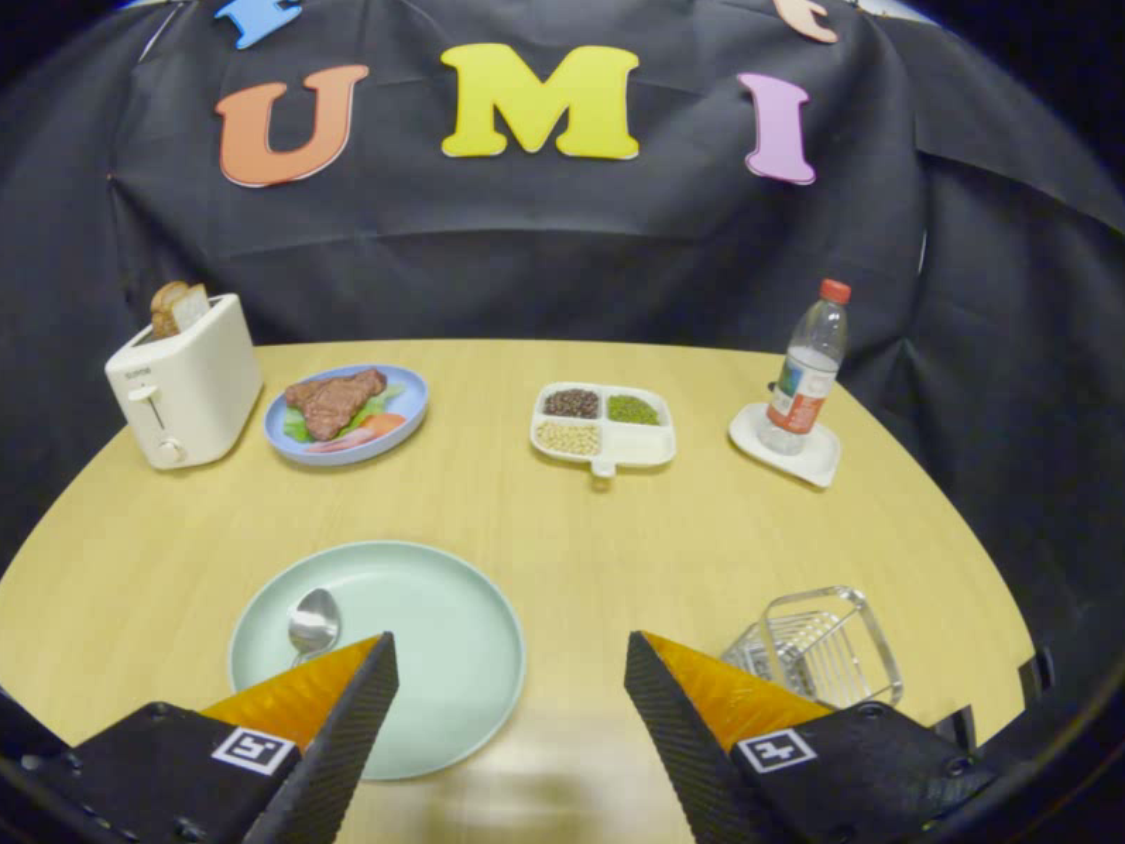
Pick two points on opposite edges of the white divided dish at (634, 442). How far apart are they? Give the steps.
Physical size ≈ 16.1 cm
Edges: (531, 424), (675, 438)
Apparent size = √((675 − 531)² + (438 − 424)²) = 145 px
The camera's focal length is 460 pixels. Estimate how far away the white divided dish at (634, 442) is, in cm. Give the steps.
Depth = focal length × physical size / apparent size = 460 × 16.1 / 145 = 51.1 cm
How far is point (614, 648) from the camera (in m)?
0.289
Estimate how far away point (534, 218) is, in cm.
72.8
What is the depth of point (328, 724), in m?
0.077
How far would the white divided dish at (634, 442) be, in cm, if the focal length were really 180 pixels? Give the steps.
Depth = focal length × physical size / apparent size = 180 × 16.1 / 145 = 20.0 cm
